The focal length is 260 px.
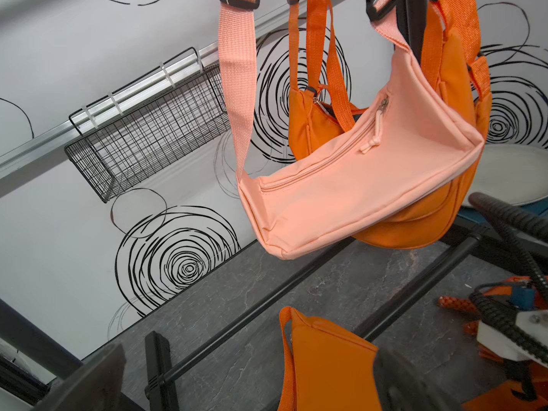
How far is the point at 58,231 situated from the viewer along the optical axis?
507 mm

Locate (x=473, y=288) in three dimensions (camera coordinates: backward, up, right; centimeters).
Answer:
(-41.3, -11.5, 29.2)

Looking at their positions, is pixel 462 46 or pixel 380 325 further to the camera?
pixel 380 325

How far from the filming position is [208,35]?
1.709 ft

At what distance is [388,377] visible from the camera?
0.090 m

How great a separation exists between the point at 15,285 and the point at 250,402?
0.546 meters

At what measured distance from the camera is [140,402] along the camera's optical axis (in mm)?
436

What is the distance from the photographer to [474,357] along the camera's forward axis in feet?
1.131

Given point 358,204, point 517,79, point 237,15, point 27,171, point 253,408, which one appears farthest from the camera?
point 517,79

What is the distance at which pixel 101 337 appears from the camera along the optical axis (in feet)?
2.002

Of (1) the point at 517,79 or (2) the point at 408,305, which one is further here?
(1) the point at 517,79

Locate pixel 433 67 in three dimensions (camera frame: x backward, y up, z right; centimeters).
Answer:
(-30.3, 14.2, 17.2)

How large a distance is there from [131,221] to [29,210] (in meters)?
0.187

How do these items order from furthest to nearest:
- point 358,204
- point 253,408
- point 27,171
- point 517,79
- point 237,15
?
point 517,79 → point 27,171 → point 253,408 → point 358,204 → point 237,15

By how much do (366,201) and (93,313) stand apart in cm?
66.9

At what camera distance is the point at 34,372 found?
556 mm

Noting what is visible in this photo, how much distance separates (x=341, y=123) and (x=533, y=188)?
1.204 feet

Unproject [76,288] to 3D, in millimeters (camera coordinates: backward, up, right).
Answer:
(-556, -182, -464)

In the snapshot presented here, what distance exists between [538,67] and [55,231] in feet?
3.341

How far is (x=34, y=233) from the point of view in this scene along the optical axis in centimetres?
48.6

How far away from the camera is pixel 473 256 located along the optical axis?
45.2 cm

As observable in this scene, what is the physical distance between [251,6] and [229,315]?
485 mm

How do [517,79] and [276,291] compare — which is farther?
[517,79]
